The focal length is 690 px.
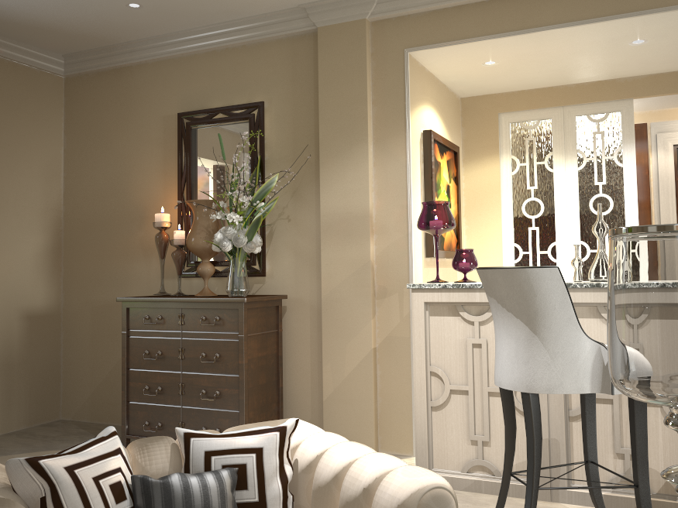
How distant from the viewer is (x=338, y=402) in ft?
11.8

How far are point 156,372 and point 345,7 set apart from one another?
218 cm

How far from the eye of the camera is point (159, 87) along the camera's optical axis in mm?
4204

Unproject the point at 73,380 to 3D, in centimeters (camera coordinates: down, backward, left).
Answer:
(82, -445, 172)

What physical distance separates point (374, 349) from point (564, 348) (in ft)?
4.79

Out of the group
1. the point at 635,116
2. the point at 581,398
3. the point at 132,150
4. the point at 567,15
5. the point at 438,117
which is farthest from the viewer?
the point at 635,116

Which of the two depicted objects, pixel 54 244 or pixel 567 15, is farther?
pixel 54 244

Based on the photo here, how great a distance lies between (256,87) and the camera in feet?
12.8

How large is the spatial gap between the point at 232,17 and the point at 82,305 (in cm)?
206

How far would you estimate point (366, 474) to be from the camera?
53.9 inches

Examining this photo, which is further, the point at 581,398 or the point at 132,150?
the point at 132,150

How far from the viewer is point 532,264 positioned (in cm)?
433

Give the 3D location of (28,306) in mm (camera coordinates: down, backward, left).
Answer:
(325, -4255, 1932)

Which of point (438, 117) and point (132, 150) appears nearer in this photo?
point (438, 117)

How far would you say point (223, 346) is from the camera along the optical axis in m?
3.44

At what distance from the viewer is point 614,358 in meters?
1.15

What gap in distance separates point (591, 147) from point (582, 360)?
2.35m

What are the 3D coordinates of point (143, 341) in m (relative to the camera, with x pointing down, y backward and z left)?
(0.47, -3.66, 1.04)

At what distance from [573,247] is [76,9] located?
318cm

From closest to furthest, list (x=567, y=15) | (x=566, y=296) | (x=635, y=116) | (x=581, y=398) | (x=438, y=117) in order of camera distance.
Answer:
(x=566, y=296), (x=581, y=398), (x=567, y=15), (x=438, y=117), (x=635, y=116)

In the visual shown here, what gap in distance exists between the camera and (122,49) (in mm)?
4288

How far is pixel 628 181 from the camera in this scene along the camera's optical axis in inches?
161

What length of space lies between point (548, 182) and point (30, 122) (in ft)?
10.8
